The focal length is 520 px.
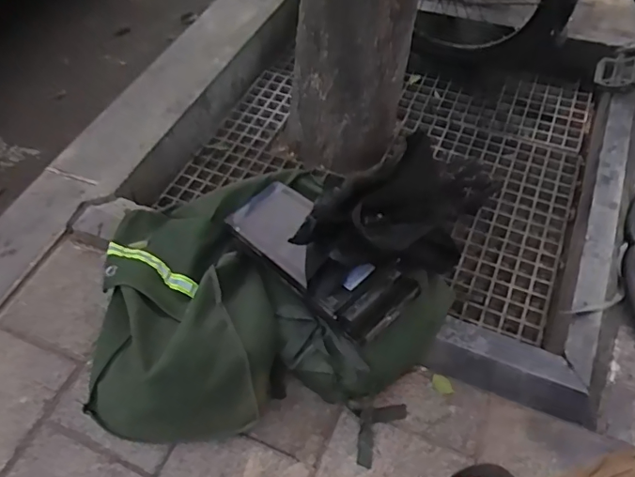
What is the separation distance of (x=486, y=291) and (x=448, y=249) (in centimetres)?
28.6

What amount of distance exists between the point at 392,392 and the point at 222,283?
0.367 meters

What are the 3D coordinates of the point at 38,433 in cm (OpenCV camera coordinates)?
(-50.9, 35.5, 95.0)

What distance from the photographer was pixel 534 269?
115.5 cm

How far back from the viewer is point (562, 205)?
49.38 inches

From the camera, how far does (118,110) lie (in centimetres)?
128.2

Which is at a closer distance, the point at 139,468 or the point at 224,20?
the point at 139,468

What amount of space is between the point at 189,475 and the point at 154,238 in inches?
17.79

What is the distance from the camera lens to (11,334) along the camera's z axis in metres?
1.090

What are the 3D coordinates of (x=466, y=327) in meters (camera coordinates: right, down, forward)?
(0.281, 0.168, 0.985)

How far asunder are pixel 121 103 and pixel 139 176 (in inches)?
7.83

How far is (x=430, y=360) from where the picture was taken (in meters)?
0.969

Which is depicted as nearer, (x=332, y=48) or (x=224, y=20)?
(x=332, y=48)

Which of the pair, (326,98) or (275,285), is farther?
(326,98)

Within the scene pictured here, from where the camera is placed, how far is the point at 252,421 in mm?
841

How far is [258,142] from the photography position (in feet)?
4.679

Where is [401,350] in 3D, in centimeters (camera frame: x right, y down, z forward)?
(14.9, 19.8, 92.2)

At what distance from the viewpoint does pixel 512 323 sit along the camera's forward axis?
108.8 cm

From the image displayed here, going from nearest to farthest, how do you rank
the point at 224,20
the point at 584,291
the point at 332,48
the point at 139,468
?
the point at 139,468
the point at 584,291
the point at 332,48
the point at 224,20

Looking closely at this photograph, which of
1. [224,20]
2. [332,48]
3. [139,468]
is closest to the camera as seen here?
[139,468]

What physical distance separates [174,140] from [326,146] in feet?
1.256

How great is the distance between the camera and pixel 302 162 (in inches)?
54.03

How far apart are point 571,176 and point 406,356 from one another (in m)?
0.699
